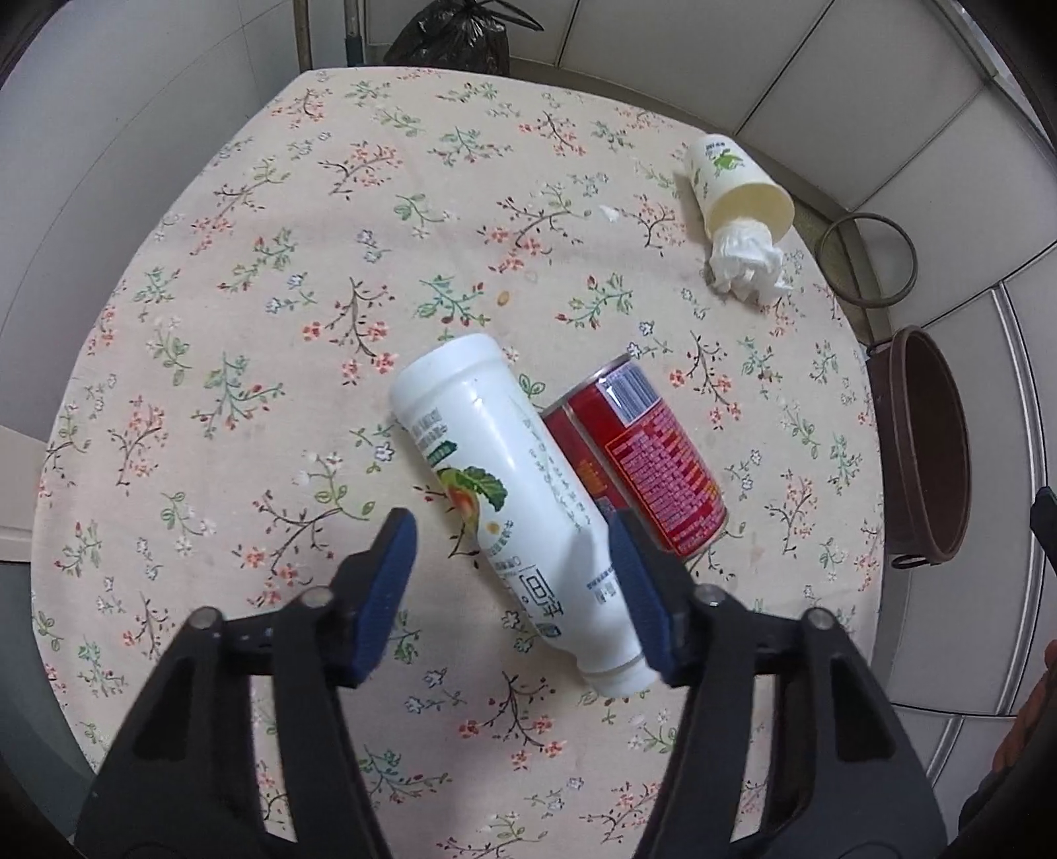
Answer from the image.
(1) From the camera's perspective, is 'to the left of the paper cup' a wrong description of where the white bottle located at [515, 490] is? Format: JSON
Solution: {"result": "no"}
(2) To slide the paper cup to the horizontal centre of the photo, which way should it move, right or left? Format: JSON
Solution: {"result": "left"}
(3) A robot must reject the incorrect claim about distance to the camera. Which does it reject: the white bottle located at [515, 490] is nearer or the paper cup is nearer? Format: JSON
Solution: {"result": "the paper cup is nearer"}
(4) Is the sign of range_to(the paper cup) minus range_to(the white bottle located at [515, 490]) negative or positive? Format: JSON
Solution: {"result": "positive"}
